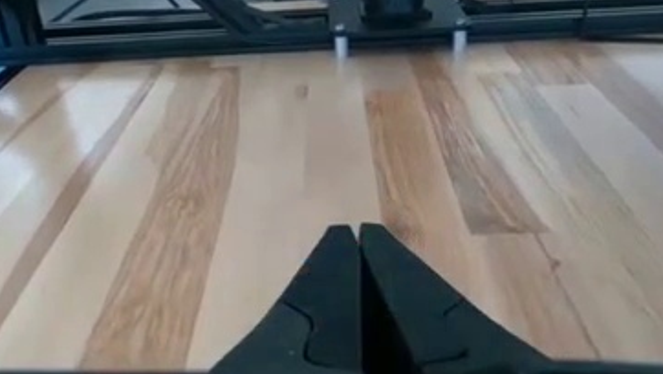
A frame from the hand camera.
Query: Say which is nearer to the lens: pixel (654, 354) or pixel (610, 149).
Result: pixel (654, 354)
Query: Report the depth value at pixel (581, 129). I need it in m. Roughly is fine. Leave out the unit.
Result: 0.40
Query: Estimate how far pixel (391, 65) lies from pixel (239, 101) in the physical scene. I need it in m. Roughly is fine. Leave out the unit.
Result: 0.14
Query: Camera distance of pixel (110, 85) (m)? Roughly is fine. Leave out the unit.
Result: 0.51
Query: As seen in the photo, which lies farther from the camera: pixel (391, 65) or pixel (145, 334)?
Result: pixel (391, 65)
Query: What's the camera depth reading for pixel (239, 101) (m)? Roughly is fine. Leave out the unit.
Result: 0.47
